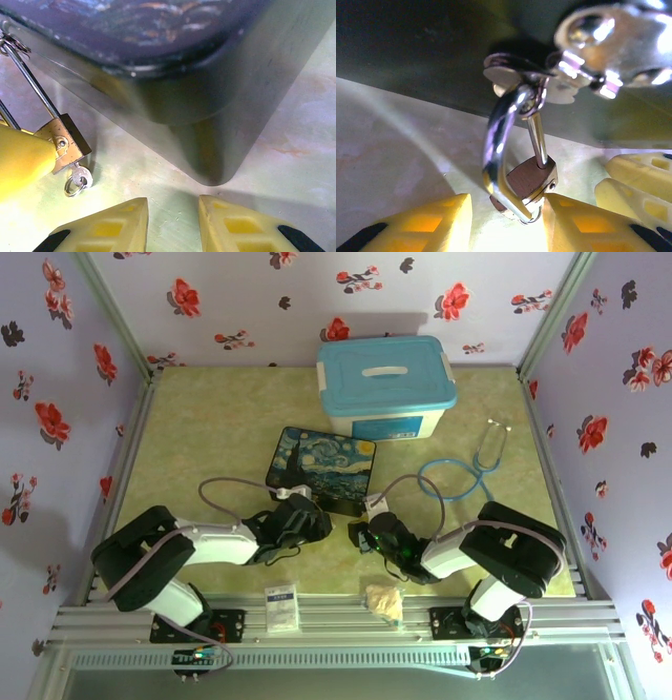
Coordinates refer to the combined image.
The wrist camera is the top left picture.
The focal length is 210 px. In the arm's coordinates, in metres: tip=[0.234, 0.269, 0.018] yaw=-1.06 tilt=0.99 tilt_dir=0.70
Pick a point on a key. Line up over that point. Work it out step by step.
Key: at (79, 179)
Going straight down, the gripper lands at: (178, 209)
Error right in the image ≈ -0.058 m
Error up in the image ≈ 0.019 m
Image right, in the arm's axes = (cos(yaw), sin(yaw)) = (cos(-1.06), sin(-1.06)) = (0.489, -0.872)
Image up, in the arm's axes = (-sin(yaw), cos(yaw)) = (0.872, 0.489)
Move = error right × image right + error up × image up = -0.058 × (0.489, -0.872) + 0.019 × (0.872, 0.489) = (-0.012, 0.060) m
New position = tip + move = (0.234, 0.269) + (-0.012, 0.060) = (0.222, 0.329) m
Length of the move = √((-0.012)² + 0.060²) = 0.061 m
Lined up before moving (within 0.02 m)? 0.061 ≥ 0.02, so no
